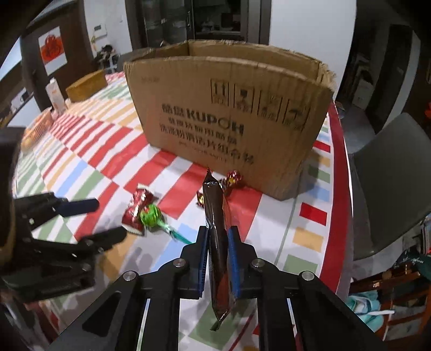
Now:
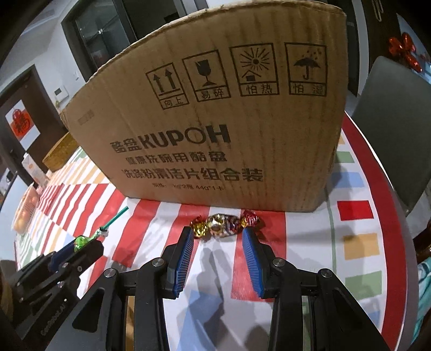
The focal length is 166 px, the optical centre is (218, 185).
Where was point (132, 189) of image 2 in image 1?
[158, 140]
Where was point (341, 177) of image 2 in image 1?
[313, 188]
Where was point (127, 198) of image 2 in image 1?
[149, 145]
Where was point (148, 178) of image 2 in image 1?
[178, 137]
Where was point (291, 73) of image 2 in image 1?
[286, 114]
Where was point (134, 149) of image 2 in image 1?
[178, 115]
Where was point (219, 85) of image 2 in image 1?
[248, 104]
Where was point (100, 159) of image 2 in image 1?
[145, 110]
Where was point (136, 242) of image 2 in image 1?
[149, 181]
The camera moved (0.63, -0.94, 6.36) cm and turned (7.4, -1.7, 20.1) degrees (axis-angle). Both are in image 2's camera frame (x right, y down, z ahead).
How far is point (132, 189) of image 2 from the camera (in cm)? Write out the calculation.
In image 1: (158, 140)
Lens distortion: too large to triangulate
Depth by eye ≈ 18.1 cm
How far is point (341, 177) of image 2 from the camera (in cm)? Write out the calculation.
In image 1: (313, 188)
Lens distortion: too large to triangulate
Depth by eye ≈ 14.4 cm
